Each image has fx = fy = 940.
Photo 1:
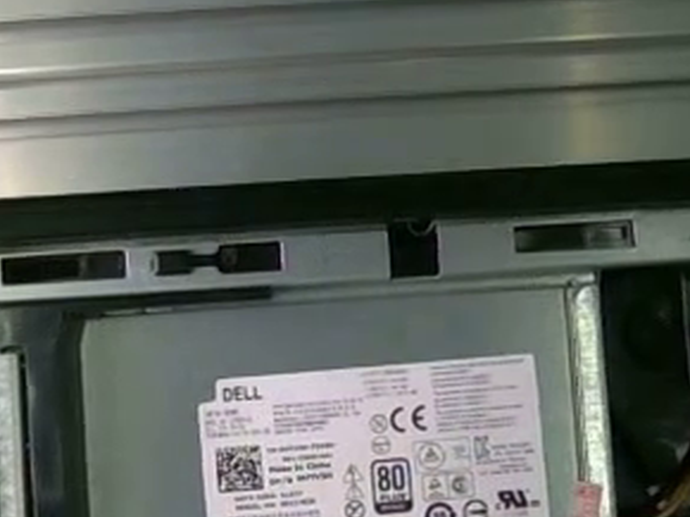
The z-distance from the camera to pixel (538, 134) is 39.8 cm.
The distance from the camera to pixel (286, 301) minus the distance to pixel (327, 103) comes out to -17.6 cm.
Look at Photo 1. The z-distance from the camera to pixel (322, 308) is 21.4 cm.
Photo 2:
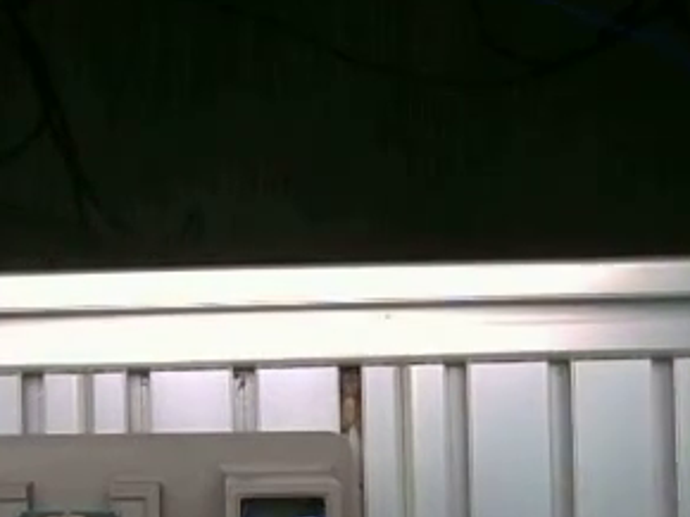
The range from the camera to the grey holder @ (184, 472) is 33.6 cm.
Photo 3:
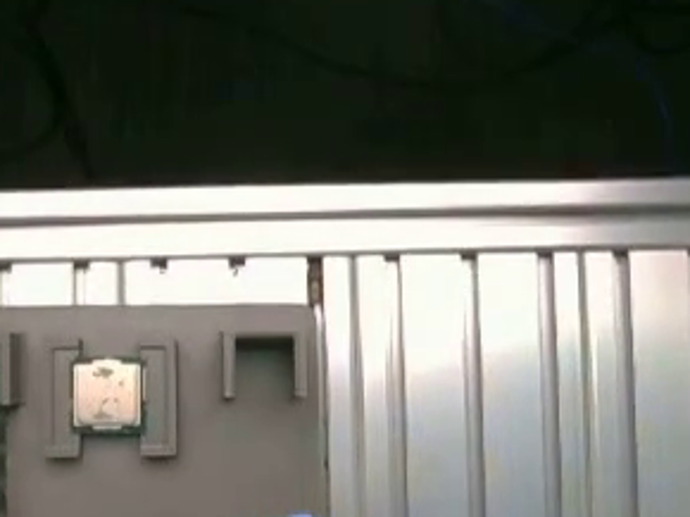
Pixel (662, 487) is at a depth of 49.4 cm.
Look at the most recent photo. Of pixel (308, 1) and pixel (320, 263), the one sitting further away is pixel (308, 1).
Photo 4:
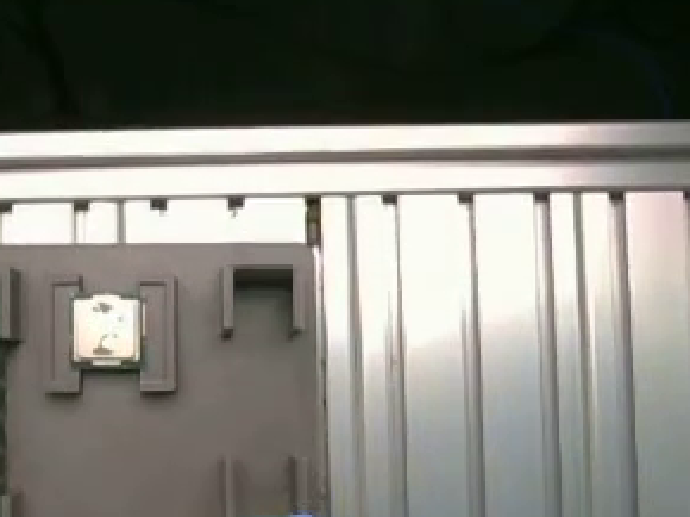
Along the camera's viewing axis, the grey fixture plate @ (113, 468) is 45.3 cm out.
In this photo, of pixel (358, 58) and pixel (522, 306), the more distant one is pixel (358, 58).
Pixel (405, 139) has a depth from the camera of 50.6 cm.
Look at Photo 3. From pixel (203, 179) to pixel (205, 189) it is 85.7 cm.
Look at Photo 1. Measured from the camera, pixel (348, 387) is 21.2 cm away.
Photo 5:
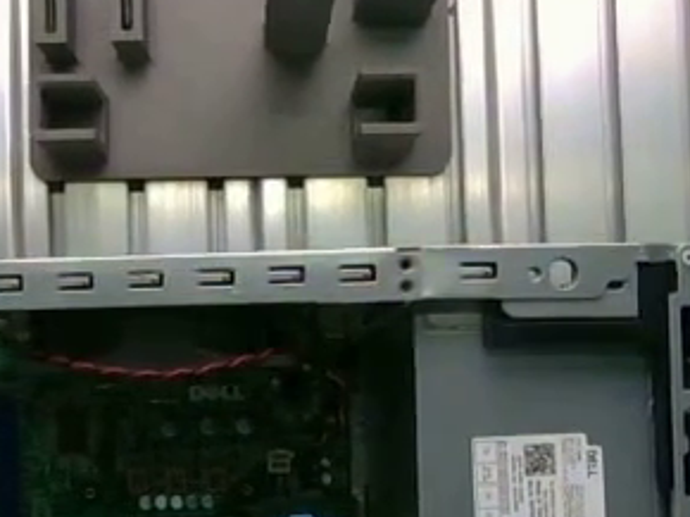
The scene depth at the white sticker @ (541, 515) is 30.6 cm.
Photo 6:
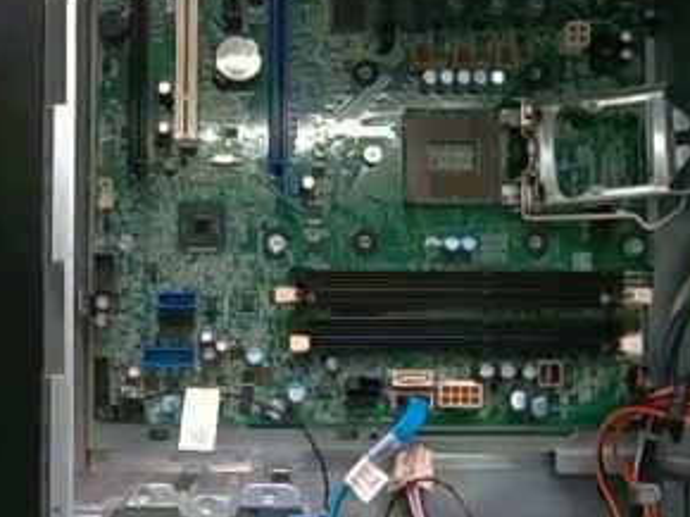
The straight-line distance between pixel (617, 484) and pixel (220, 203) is 21.2 cm.
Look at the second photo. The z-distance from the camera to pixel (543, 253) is 124.2 cm.
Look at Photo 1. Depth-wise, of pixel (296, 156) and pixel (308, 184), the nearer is pixel (308, 184).
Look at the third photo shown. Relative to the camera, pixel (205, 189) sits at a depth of 48.7 cm.
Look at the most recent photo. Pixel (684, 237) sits 44.3 cm from the camera.
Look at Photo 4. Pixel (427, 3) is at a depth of 141.5 cm.
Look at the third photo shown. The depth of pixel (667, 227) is 51.3 cm.
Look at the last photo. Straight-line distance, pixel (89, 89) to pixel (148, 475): 17.1 cm.
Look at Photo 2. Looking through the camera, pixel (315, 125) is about 122.3 cm away.
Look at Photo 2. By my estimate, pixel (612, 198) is 126.1 cm from the camera.
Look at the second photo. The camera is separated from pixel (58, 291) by 34.7 cm.
